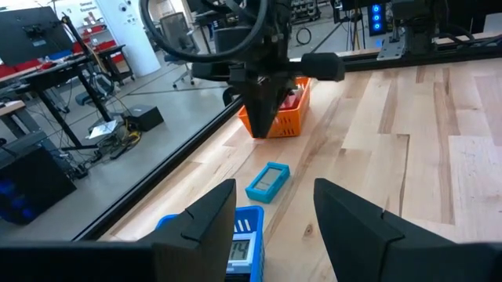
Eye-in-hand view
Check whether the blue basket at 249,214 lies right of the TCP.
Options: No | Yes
No
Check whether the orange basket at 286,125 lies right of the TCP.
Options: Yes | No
Yes
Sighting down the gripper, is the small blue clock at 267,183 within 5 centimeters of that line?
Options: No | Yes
No
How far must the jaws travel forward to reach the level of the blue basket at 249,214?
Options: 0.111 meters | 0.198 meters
0.111 meters
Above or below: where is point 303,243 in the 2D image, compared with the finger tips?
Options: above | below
below
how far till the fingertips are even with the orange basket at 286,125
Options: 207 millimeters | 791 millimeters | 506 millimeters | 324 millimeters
324 millimeters
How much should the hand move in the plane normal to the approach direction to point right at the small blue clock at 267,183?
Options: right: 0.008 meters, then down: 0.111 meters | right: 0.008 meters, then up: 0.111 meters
right: 0.008 meters, then down: 0.111 meters
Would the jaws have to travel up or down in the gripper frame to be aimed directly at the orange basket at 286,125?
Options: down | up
down
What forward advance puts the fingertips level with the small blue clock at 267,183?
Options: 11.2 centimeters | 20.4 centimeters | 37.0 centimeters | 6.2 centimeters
20.4 centimeters
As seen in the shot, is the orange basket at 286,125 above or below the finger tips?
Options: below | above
above
